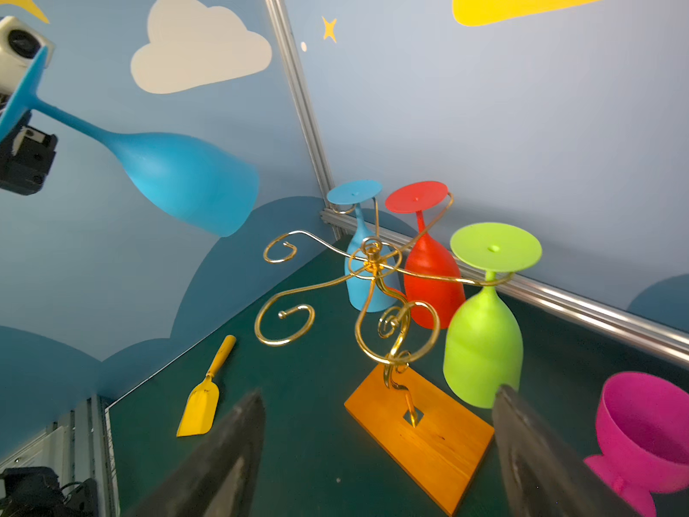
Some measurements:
camera distance point (366, 479) minus point (532, 475) - 37 cm
distance camera to point (99, 292) - 70 cm
closest between point (339, 89) and point (458, 357) - point (458, 357)
